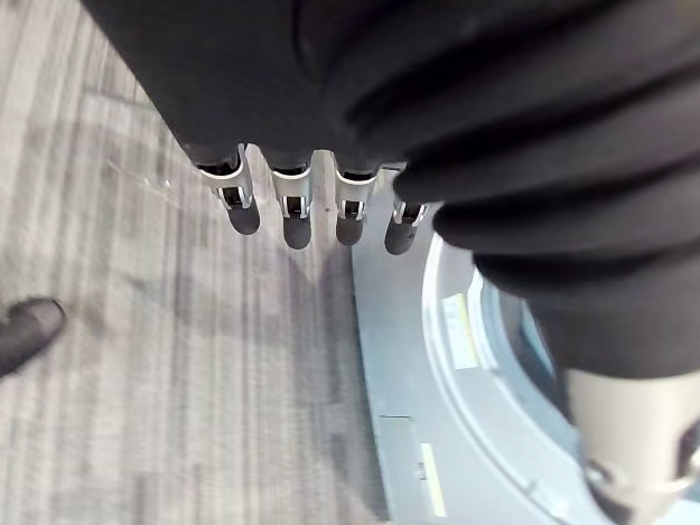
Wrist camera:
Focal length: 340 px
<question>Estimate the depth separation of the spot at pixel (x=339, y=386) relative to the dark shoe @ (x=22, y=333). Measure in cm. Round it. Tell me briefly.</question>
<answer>15 centimeters.</answer>
